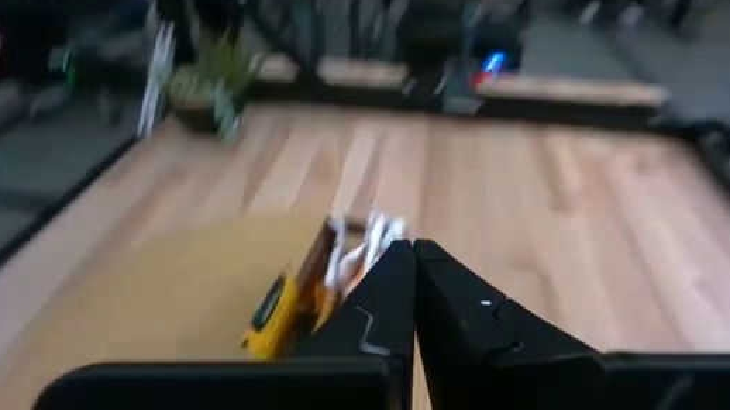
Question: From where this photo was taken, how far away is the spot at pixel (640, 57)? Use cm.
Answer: It's roughly 337.8 centimeters from the lens.

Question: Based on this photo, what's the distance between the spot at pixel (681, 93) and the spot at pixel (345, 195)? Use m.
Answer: Roughly 3.186 meters in a straight line.

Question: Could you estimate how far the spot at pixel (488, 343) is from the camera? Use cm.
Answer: The spot at pixel (488, 343) sits about 6.1 centimeters away.

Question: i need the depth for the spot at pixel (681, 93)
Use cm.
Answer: Depth: 284.0 centimeters.

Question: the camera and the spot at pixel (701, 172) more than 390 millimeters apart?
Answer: Yes.

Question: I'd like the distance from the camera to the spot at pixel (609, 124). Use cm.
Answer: Approximately 64.2 centimeters.

